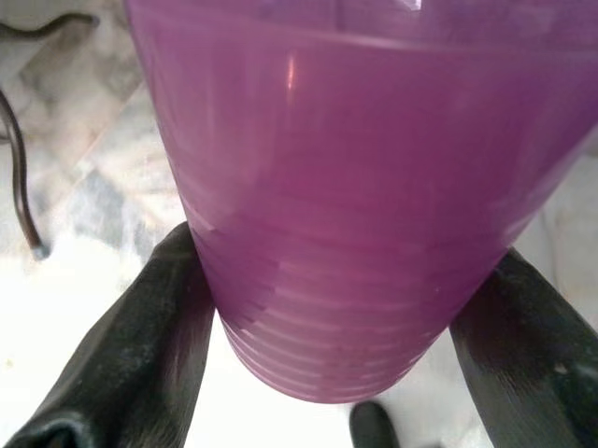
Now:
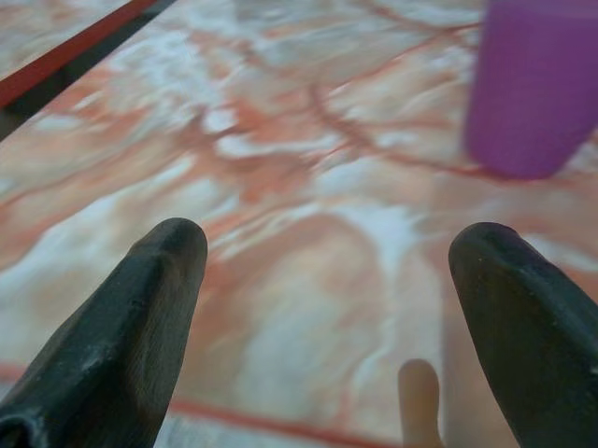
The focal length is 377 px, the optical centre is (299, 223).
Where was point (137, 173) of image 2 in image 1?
out of view
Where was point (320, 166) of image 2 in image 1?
out of view
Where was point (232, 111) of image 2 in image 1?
out of view
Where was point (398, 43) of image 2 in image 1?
out of view
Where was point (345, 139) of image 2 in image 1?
out of view
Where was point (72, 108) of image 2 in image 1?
out of view
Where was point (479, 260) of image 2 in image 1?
on the gripper
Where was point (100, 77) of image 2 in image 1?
out of view
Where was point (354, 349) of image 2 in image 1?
out of view
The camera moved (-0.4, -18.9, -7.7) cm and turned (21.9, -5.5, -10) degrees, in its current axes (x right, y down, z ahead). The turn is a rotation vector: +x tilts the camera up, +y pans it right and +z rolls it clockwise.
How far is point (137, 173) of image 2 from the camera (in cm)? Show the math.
Match in image 1: out of view, so can't triangulate
Depth ~ 21.3 cm
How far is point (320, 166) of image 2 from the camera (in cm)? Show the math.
Match in image 1: out of view, so can't triangulate
Depth ~ 20.9 cm
